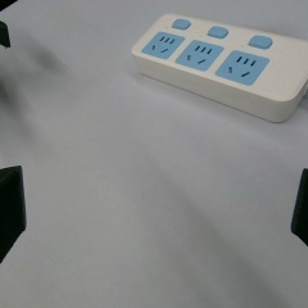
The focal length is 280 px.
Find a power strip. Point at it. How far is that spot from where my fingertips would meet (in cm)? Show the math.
Where the fingertips would meet: pixel (151, 170), depth ≈ 11.2 cm
Power strip: pixel (228, 62), depth ≈ 24.3 cm
Forward = object depth - fingertip depth = 24.3 - 11.2 = 13.1 cm
Right of the fingertips ≈ 7.9 cm
Down from the fingertips ≈ -8.7 cm
Straight-line distance = √(forward² + right² + down²) = √(13.1² + 7.9² + (-8.7)²) = 17.6 cm
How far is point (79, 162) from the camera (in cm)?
27.4
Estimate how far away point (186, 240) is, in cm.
20.6
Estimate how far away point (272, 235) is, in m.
0.19
